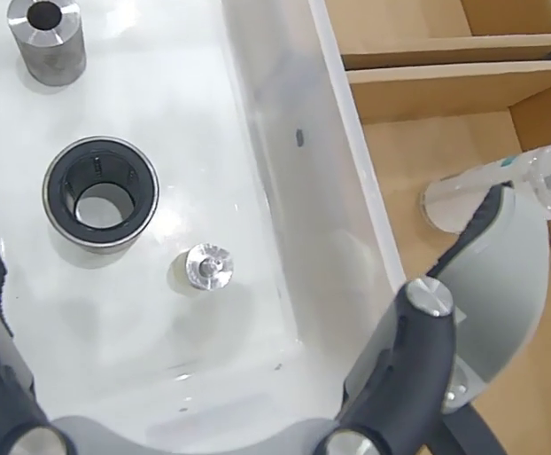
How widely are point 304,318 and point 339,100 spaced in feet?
0.460

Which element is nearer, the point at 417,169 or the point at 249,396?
the point at 249,396

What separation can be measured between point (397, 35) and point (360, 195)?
0.198 metres

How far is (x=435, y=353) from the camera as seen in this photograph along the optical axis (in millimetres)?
83

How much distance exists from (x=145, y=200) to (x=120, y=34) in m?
0.142

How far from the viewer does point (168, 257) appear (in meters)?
0.256

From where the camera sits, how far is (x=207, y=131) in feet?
0.891

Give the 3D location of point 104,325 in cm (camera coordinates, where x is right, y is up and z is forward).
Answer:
(-10.0, -5.7, 24.0)

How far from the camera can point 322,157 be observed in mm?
220

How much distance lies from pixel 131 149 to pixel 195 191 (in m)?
0.082

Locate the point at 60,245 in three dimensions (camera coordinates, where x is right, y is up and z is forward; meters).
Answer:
(-0.127, -0.012, 0.235)

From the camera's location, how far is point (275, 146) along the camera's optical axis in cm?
26.8

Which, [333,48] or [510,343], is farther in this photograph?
[333,48]

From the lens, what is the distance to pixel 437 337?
85 mm

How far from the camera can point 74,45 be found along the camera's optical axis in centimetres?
21.0

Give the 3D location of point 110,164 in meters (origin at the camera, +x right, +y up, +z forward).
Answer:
(-0.084, 0.031, 0.200)

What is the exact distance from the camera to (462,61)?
27.2 cm

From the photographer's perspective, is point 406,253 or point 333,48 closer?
point 333,48

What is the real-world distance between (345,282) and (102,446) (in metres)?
0.176

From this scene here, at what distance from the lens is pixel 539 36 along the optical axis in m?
0.286

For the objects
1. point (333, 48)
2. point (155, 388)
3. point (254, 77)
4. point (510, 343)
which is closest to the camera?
point (510, 343)

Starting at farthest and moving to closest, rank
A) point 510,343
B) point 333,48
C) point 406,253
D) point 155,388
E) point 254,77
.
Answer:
point 406,253 → point 254,77 → point 155,388 → point 333,48 → point 510,343

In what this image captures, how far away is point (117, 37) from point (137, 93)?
42 millimetres
